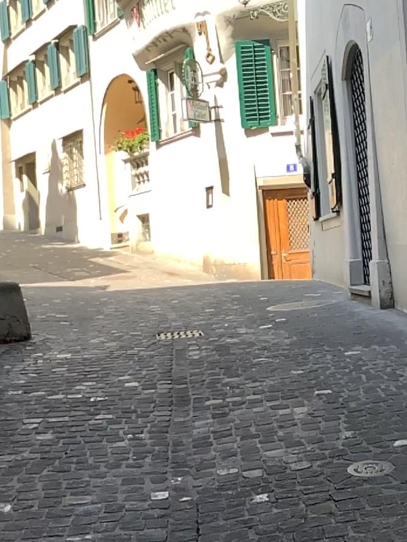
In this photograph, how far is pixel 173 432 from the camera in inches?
185

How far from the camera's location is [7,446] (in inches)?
183

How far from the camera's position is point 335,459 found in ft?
13.4

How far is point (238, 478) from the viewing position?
13.0 feet

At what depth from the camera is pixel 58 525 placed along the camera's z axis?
12.0 feet
